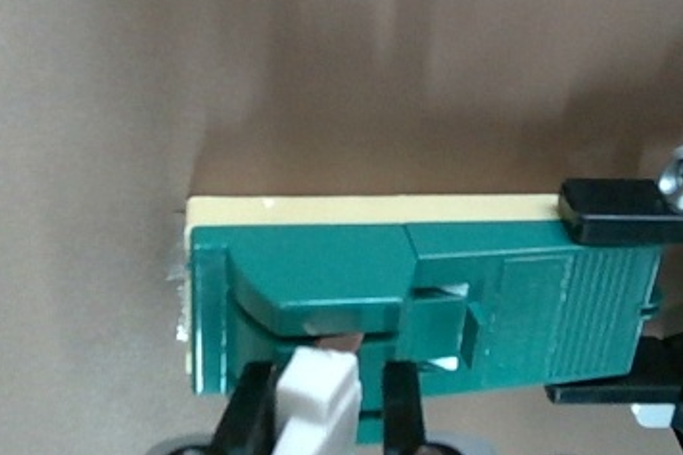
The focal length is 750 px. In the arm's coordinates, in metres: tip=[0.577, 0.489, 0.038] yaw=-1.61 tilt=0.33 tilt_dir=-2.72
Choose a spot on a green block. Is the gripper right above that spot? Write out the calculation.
Green block: at (413, 296)
Spot straight below the gripper: (332, 413)
Error right in the picture ≈ 0.021 m
Error up in the picture ≈ 0.017 m
Picture right, in the arm's axes = (cos(yaw), sin(yaw)) = (cos(-1.61), sin(-1.61)) = (-0.039, -0.999)
Picture up, in the arm's axes = (-sin(yaw), cos(yaw)) = (0.999, -0.039)
Move = error right × picture right + error up × picture up = 0.021 × (-0.039, -0.999) + 0.017 × (0.999, -0.039) = (0.016, -0.022) m
Target = tip + move = (0.577, 0.489) + (0.016, -0.022) = (0.593, 0.467) m
Distance to move = √(0.016² + (-0.022)²) = 0.027 m
Lined up (within 0.02 m)? 0.027 ≥ 0.02, so no
